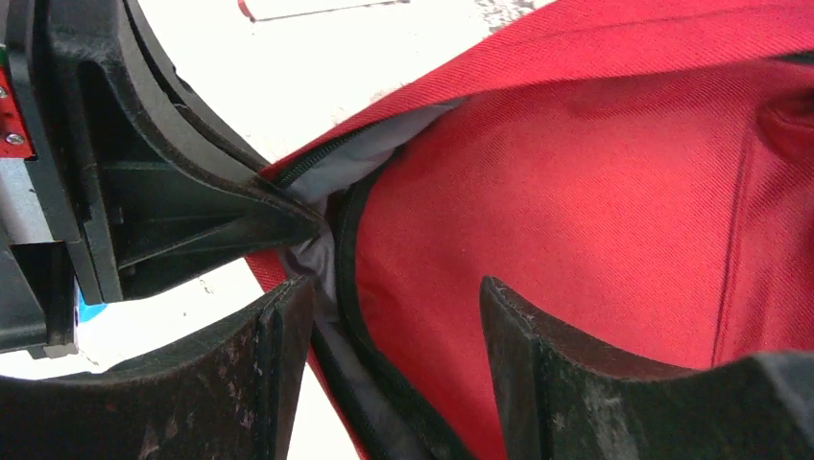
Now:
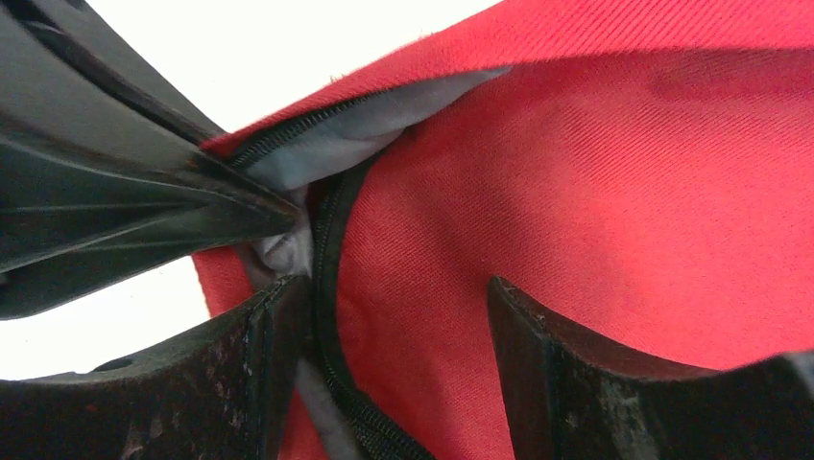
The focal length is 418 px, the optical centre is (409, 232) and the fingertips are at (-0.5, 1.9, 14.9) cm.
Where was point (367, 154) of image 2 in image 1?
[369, 170]
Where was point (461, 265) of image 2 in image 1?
[450, 260]
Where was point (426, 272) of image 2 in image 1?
[422, 263]
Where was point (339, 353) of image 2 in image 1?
[364, 329]
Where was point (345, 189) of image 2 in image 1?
[356, 197]
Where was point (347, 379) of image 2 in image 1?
[373, 350]
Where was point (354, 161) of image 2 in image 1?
[360, 176]
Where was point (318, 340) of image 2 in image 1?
[346, 319]
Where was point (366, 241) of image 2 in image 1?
[374, 241]
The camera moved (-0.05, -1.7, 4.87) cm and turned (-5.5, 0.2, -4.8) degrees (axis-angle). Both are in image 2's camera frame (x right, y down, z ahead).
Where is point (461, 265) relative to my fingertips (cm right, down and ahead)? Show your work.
Same point in image 1: (450, 260)
Lens distortion: small
Without the rotation = (450, 260) rotated by (5.5, -0.2, 4.8) degrees = (448, 223)
Shift in y = 223 - 265 = -42 px
Pixels from centre = 223 - 232 = -9 px
Depth = (focal length × move down - pixels from centre × move ahead) / shift = (418 × (-1.7) - (-9) × 4.87) / (-42) = (-710.6 - (-43.83)) / (-42) = -666.77 / (-42) = 15.9 cm
Right of the camera = (x - centre x) × depth / focal length = (461 - 409) × 15.9 / 418 = 2.0 cm
Down from the camera = (y - centre y) × depth / focal length = (265 - 232) × 15.9 / 418 = 1.3 cm
Offset = (right, down, depth) - fingertips = (2.0, 1.3, 15.9) - (-0.5, 1.9, 14.9) = (2.5, -0.6, 1.0) cm
Would the fingertips close on that exact spot? maybe
